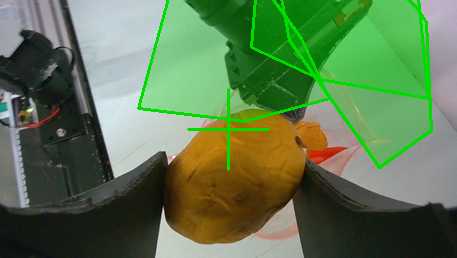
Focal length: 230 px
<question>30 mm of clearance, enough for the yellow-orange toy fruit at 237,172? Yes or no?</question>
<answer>No.</answer>
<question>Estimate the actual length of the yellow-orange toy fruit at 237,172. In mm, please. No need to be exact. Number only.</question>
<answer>78</answer>
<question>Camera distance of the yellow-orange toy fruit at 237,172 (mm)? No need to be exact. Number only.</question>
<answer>101</answer>
